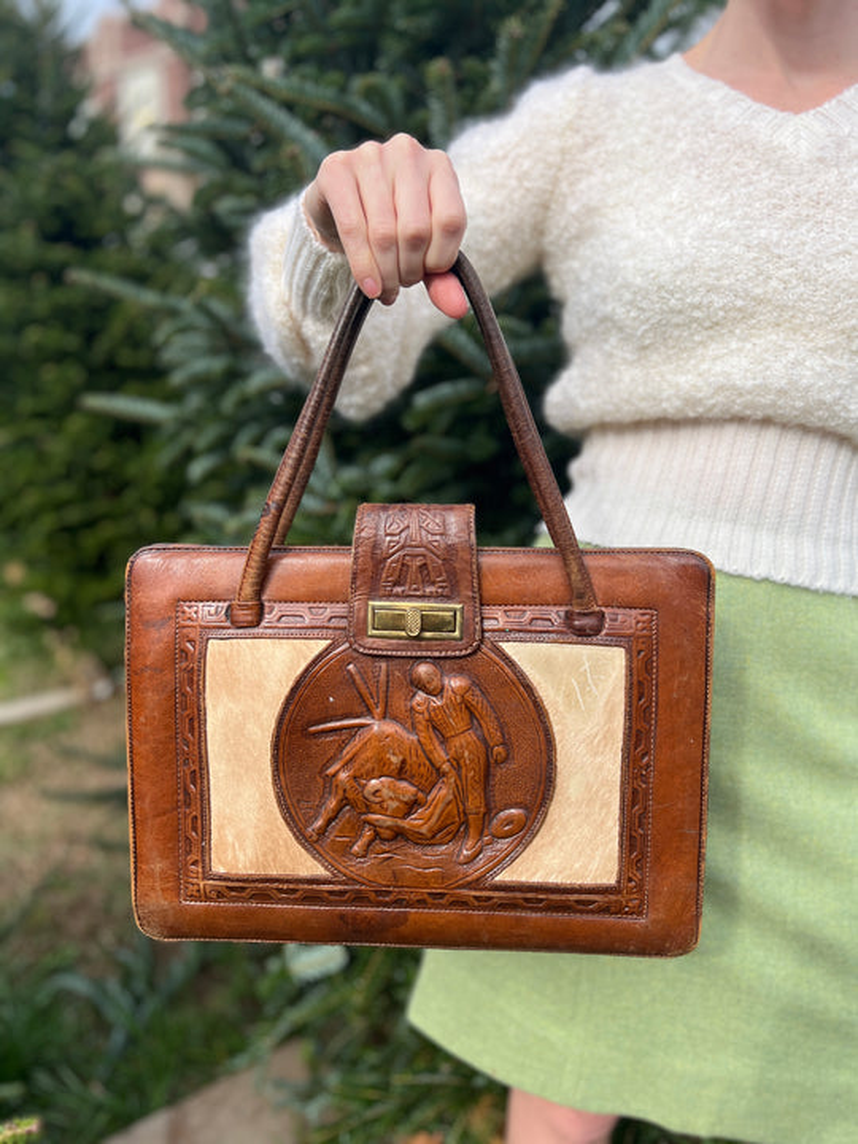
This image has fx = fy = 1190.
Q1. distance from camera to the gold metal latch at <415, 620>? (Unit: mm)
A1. 619 millimetres

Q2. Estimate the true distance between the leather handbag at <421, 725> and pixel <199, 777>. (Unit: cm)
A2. 12.6 centimetres

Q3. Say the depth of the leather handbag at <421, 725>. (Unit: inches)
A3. 24.3 inches

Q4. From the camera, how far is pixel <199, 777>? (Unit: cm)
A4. 64.1 centimetres

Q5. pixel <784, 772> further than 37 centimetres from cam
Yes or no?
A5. yes

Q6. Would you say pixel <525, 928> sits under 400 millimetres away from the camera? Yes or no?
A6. no

